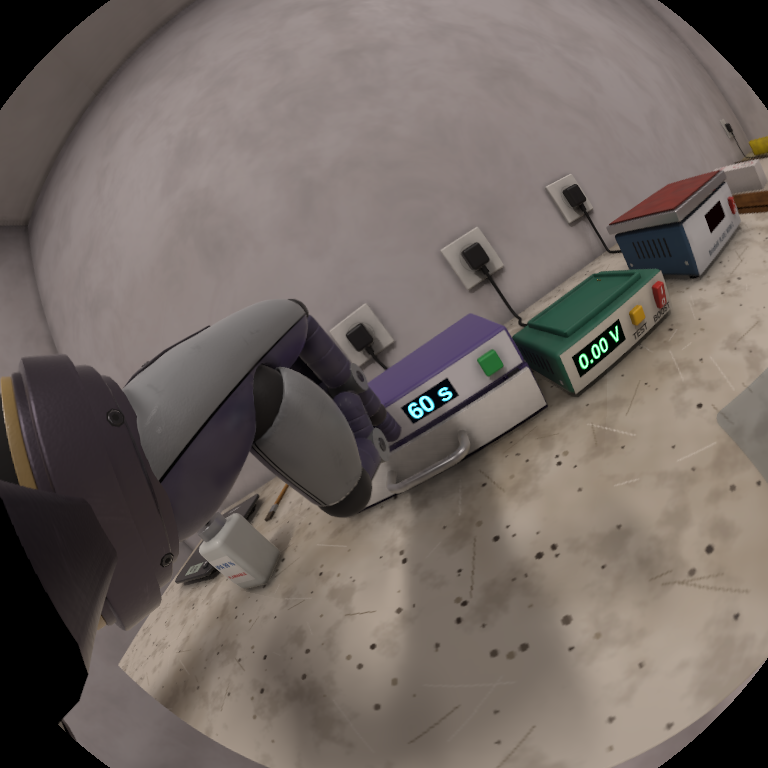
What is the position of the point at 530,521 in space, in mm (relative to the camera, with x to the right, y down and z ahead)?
(85, 80, 137)

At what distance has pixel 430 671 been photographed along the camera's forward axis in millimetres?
87

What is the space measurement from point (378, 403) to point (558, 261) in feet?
1.61

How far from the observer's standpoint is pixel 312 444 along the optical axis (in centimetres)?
8.3

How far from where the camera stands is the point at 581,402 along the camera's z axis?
0.19 meters

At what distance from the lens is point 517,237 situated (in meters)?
0.43

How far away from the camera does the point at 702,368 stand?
0.10 metres

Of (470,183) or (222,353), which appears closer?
(222,353)

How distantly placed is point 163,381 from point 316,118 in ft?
2.01

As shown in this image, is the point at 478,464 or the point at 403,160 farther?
the point at 403,160

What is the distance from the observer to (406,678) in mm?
88

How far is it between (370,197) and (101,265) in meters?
0.78

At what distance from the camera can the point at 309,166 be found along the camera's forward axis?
1.334ft

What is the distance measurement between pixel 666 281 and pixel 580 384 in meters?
0.21

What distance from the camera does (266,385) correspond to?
0.253 ft

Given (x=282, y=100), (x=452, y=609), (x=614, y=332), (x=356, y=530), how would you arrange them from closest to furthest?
(x=452, y=609), (x=614, y=332), (x=356, y=530), (x=282, y=100)

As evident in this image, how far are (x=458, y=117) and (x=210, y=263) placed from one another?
0.57 m

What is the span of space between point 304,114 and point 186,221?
1.094ft

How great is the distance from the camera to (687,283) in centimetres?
16.3

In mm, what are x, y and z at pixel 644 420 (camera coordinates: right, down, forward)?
(164, 23, 125)

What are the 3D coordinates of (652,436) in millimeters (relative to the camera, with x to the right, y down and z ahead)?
(158, 31, 113)

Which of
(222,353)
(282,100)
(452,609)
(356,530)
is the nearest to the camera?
(222,353)
